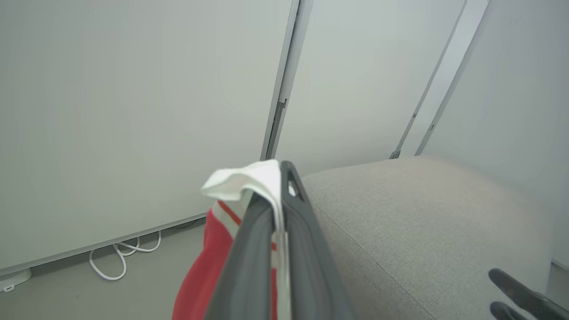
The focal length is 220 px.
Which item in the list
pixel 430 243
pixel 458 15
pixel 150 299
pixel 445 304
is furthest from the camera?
pixel 458 15

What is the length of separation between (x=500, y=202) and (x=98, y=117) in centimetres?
118.4

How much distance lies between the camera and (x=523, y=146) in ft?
3.26

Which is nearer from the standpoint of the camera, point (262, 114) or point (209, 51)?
point (209, 51)

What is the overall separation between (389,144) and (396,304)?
1199mm

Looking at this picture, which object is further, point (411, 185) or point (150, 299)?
point (411, 185)

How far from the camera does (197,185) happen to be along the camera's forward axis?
696 millimetres

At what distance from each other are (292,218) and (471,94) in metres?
1.52

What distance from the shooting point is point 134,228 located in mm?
627

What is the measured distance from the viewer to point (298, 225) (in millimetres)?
71

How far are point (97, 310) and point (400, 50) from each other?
1402 mm

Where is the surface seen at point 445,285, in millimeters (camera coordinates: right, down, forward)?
(275, 226, 357)

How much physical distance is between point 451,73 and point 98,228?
5.657ft

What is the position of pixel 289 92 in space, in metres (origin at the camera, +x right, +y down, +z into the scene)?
(0.017, -0.213, 0.754)

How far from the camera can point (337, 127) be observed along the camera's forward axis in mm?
1006

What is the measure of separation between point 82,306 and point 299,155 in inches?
32.03

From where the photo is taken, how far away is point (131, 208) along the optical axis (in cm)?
59.5

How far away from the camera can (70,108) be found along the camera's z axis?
421 millimetres

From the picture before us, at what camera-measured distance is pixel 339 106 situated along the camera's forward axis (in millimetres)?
939

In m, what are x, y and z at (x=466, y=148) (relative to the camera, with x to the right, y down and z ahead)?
(1.025, -0.029, 1.190)

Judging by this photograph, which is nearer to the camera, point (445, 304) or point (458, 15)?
point (445, 304)

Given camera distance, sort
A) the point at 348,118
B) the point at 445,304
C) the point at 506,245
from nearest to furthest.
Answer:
the point at 445,304, the point at 506,245, the point at 348,118

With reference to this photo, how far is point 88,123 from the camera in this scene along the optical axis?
452 millimetres
